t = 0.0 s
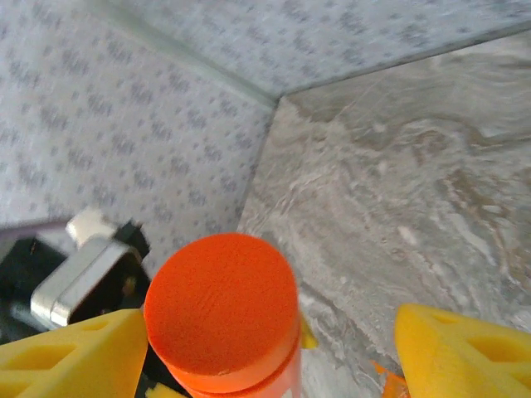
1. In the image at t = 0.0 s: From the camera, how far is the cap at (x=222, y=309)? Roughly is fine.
4 inches or so.
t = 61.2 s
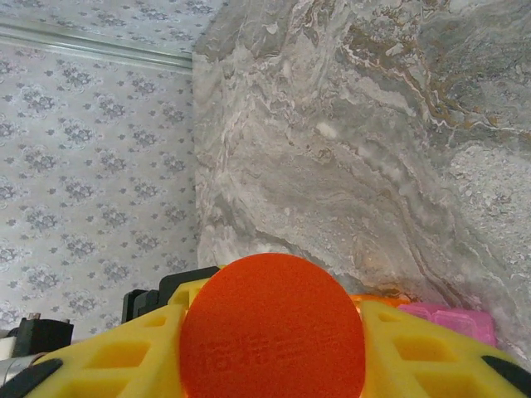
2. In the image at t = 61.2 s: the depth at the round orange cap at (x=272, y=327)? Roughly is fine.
3 inches from the camera.
